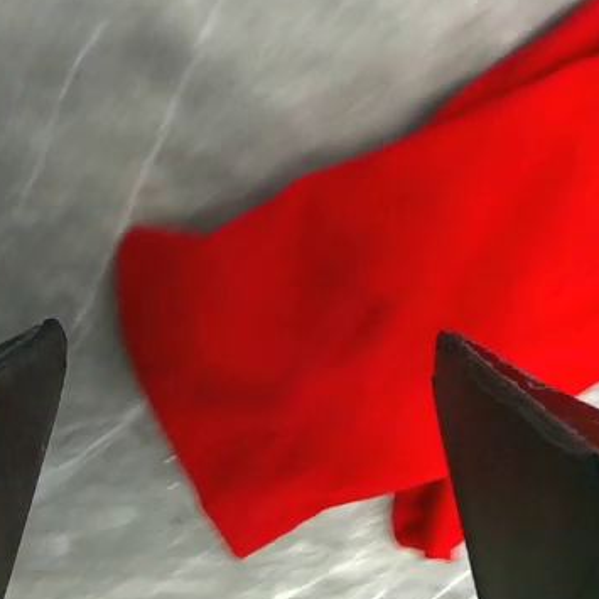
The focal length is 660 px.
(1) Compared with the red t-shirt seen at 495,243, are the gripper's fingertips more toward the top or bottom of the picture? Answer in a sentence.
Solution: The gripper's fingertips are nearer the bottom of the picture than the red t-shirt seen at 495,243.
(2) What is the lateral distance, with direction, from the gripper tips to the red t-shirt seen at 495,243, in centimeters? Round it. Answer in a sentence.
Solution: To be in line with the red t-shirt seen at 495,243, the fingertips should slide 7cm to the right.
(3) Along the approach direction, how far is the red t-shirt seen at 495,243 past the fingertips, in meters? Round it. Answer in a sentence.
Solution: Projected onto the approach axis, the distance from the fingertips to the red t-shirt seen at 495,243 comes to 0.05m.
